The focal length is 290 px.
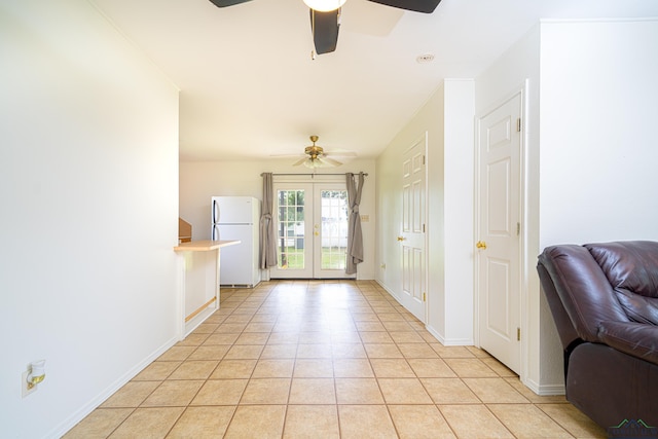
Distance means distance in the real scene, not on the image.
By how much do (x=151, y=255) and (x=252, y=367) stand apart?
1.17 metres

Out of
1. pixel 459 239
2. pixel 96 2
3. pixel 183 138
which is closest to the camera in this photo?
pixel 96 2

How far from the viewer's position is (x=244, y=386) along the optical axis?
77.4 inches

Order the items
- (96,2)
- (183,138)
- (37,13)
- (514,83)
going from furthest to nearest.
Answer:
(183,138) > (514,83) > (96,2) > (37,13)

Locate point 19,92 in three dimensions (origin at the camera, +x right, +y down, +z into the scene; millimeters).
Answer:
(-1372, -564, 1294)

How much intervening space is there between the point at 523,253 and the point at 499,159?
74 centimetres

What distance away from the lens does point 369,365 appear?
2.26 metres

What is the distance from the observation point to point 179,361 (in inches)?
92.1

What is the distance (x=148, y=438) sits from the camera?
4.83 ft

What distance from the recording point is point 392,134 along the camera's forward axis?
4176mm

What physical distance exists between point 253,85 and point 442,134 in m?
1.78

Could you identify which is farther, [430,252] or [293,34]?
[430,252]

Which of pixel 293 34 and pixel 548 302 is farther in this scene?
pixel 293 34

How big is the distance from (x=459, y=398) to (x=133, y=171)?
266 centimetres

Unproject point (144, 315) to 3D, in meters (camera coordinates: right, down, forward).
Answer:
(-1.39, 0.72, 2.20)

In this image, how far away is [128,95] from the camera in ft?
6.69

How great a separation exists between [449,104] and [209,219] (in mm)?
4861

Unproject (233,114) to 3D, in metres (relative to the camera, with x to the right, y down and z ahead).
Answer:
(-1.09, -1.20, 3.35)

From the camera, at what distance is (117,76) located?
1930mm

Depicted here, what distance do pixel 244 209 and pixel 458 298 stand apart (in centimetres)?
384

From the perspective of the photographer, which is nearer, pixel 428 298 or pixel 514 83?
pixel 514 83

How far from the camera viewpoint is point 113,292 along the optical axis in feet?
6.12

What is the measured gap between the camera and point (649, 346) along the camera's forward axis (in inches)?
44.4
